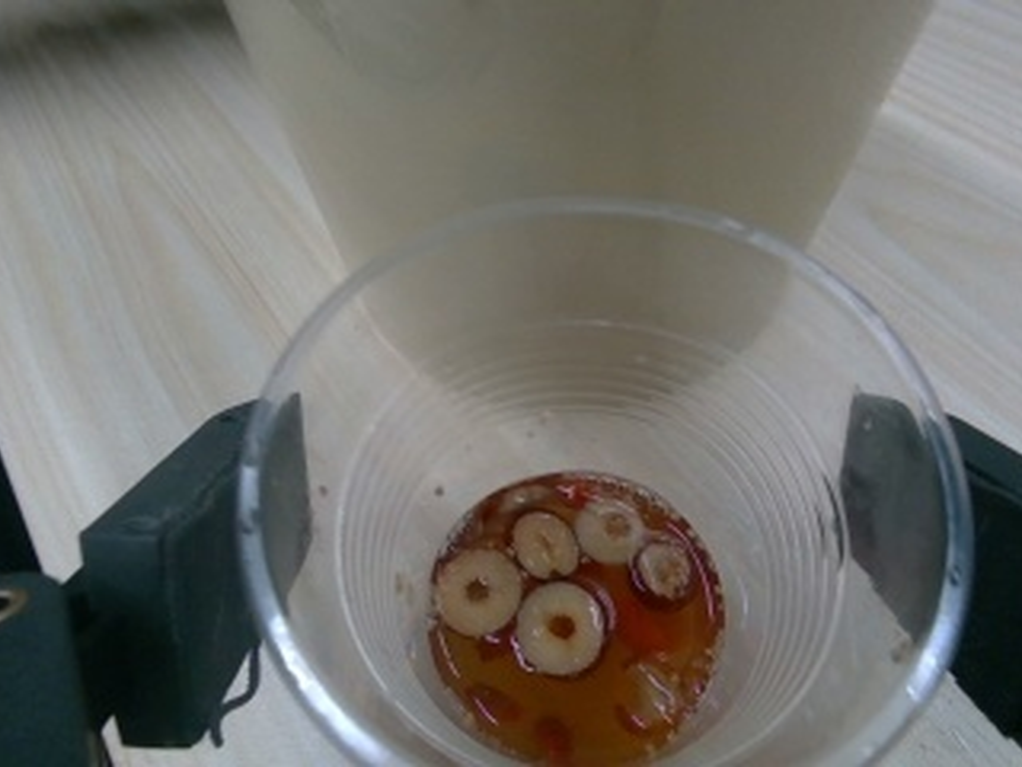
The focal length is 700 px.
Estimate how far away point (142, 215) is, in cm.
22.8
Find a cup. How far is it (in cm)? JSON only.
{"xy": [461, 103], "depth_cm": 11.5}
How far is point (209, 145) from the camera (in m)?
0.244
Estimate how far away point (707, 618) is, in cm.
9.8
